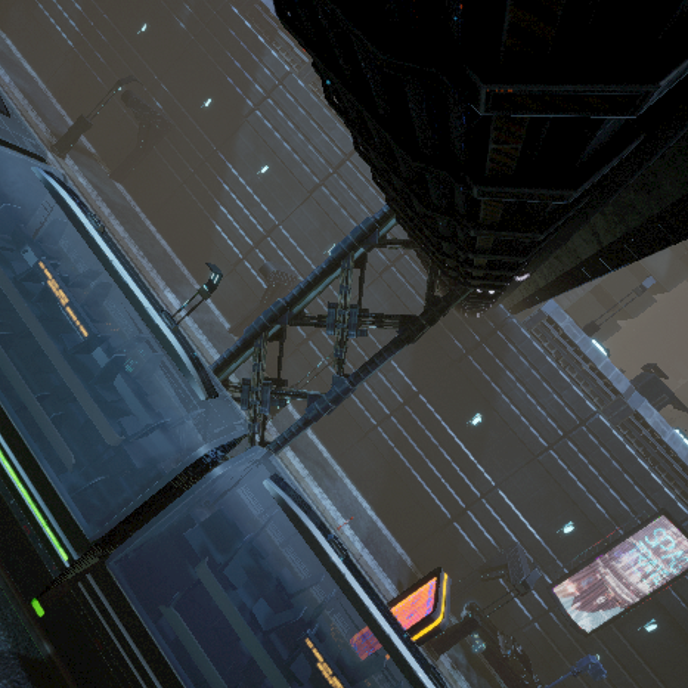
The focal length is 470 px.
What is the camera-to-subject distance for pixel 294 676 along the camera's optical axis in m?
8.23

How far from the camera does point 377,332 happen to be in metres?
25.1

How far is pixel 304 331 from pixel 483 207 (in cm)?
2232

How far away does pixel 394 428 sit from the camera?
2479 centimetres

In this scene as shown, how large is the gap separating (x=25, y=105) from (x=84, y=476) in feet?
81.3

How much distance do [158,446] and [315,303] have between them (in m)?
16.4

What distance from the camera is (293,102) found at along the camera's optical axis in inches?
1020

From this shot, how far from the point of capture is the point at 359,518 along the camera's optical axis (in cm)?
2326

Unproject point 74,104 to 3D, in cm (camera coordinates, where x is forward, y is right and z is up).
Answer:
(2972, -1702, 1521)

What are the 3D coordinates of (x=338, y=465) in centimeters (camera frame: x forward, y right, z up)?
(2571, -26, -655)

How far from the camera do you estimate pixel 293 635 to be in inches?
373

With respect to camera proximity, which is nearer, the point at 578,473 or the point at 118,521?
the point at 118,521

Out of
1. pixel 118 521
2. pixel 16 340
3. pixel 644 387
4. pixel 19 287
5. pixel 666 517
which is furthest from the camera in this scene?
pixel 644 387

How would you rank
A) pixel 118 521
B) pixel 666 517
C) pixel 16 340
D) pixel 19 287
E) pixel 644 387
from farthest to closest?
pixel 644 387, pixel 666 517, pixel 16 340, pixel 19 287, pixel 118 521

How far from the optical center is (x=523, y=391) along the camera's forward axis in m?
23.2

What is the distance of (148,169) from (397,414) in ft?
68.1

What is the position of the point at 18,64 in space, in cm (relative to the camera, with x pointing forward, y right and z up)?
(2896, -2006, 1729)

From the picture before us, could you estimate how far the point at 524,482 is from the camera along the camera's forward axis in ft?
76.9

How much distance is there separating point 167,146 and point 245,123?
16.5ft

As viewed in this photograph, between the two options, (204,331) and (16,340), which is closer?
(16,340)

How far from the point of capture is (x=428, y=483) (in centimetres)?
2439

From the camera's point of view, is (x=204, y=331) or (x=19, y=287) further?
(x=204, y=331)

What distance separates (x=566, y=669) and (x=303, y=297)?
2317 centimetres
